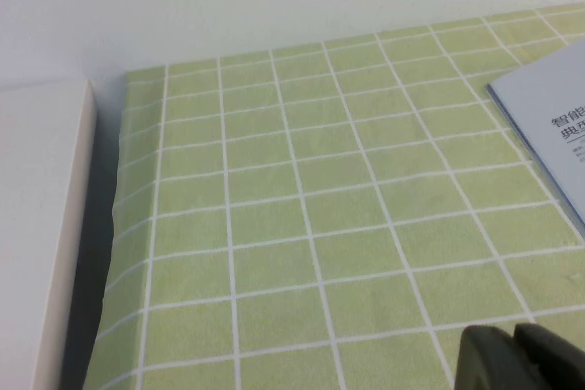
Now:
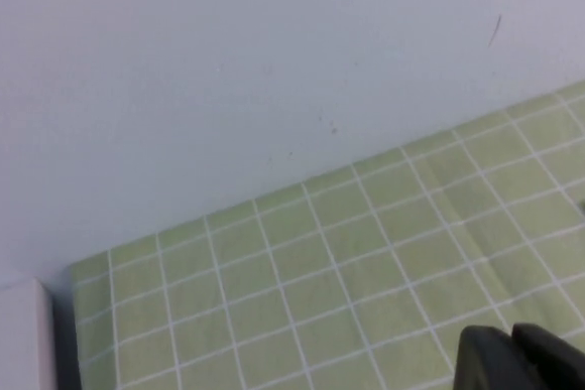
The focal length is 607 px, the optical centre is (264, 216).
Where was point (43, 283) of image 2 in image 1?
[93, 89]
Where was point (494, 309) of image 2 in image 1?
[571, 123]
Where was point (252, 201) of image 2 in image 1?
[321, 43]
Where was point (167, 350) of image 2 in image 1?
[213, 133]
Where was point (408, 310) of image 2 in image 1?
[477, 120]
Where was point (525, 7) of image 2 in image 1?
out of view
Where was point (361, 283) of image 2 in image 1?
[428, 101]
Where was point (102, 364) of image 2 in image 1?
[143, 138]
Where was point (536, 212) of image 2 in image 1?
out of view
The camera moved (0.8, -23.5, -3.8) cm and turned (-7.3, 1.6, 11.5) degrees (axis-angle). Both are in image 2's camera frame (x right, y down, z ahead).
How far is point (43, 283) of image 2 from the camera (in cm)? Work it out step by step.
In image 1: (93, 89)
Lens distortion: small
With the camera's turn undone = (93, 89) rotated by (7.3, -1.6, -11.5) degrees = (38, 45)
Parallax in y = 45 - 283 = -238 px
Pixels from centre = 45 - 216 = -171 px
Depth = (focal length * move down - pixels from centre * move ahead) / parallax = (607 * (-23.5) - (-171) * (-3.8)) / (-238) = (-14264.5 - 649.8) / (-238) = -14914.3 / (-238) = 62.7 cm
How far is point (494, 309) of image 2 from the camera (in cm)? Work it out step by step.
In image 1: (571, 123)
Lens distortion: small
With the camera's turn undone = (571, 123) rotated by (7.3, -1.6, -11.5) degrees = (527, -16)
Parallax in y = -16 - 309 = -325 px
Pixels from centre = -16 - 216 = -232 px
Depth = (focal length * move down - pixels from centre * move ahead) / parallax = (607 * (-23.5) - (-232) * (-3.8)) / (-325) = (-14264.5 - 881.6) / (-325) = -15146.1 / (-325) = 46.6 cm
